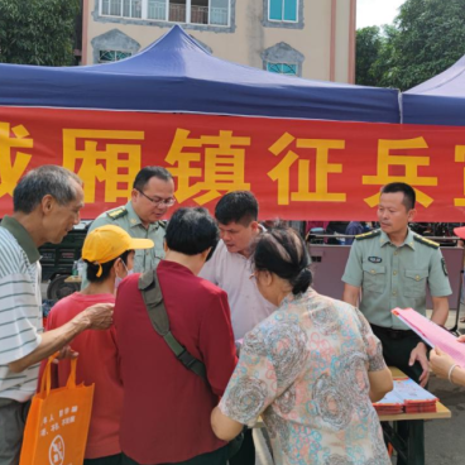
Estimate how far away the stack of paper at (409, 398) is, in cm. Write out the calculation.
Edge pixels: (373, 404), (437, 400)
Actual size ≈ 29.1 cm
Apparent size = √((437 − 373)² + (404 − 400)²) = 64 px
Focal length ≈ 540 px
Depth = focal length × actual size / apparent size = 540 × 29.1 / 64 = 245.5 cm
